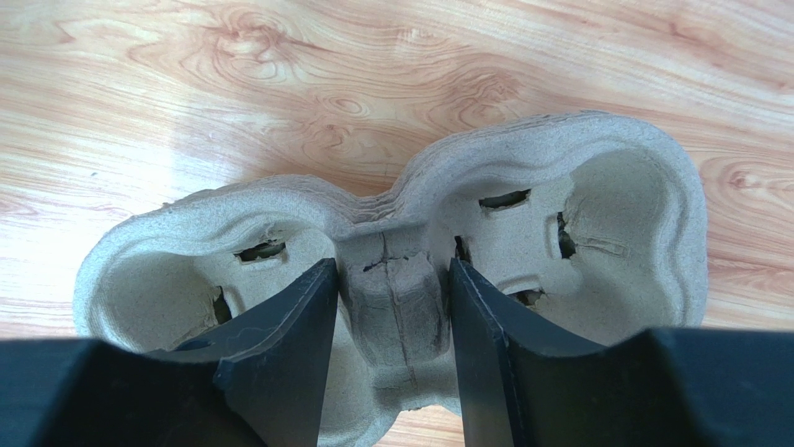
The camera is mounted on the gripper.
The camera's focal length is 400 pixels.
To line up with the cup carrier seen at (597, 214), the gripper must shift right.
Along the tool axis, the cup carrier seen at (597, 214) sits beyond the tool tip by 2.5 cm.
